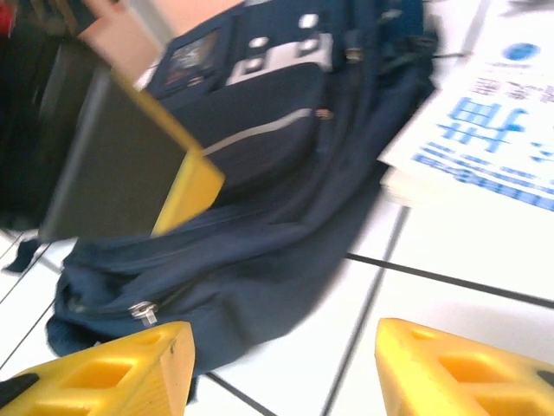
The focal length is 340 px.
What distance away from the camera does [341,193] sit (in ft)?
0.65

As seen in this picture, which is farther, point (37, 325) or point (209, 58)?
point (209, 58)

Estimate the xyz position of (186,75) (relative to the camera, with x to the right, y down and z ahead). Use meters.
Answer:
(-0.107, -0.161, 0.405)

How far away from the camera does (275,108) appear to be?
0.26 metres

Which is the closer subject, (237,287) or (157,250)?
(237,287)

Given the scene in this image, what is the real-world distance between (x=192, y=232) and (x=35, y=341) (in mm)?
213

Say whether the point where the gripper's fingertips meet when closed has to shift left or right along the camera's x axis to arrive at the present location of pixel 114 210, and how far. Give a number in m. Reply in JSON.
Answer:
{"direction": "left", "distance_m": 0.059}

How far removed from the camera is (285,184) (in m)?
0.21

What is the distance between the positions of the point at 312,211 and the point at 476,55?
0.17m

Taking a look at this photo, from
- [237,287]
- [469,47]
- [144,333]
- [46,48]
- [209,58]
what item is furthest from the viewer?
[209,58]

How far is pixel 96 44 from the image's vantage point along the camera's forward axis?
2.255 feet

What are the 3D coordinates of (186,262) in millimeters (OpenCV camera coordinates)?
(-51, 29, 195)

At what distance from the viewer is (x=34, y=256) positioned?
42.0 cm

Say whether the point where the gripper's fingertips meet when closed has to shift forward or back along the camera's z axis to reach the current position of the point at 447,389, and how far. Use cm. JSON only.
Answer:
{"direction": "back", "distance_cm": 3.6}

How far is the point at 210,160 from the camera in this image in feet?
0.85

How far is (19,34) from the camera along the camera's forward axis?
98mm

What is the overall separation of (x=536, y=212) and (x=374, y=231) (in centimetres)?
8.4

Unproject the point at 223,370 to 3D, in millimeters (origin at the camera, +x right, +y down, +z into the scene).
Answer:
(-32, 97, 208)

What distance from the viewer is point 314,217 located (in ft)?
0.64

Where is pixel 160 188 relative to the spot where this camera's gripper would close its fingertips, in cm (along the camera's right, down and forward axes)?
(-4.5, -4.3, 3.2)

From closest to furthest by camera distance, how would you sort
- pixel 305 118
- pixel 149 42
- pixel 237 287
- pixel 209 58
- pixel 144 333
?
1. pixel 144 333
2. pixel 237 287
3. pixel 305 118
4. pixel 209 58
5. pixel 149 42

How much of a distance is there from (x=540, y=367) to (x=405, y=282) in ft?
0.42

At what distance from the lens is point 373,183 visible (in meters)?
0.22

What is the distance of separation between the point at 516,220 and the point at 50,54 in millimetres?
200

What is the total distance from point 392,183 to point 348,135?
0.04 metres

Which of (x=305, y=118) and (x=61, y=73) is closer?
(x=61, y=73)

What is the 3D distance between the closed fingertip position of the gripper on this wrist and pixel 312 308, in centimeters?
11.5
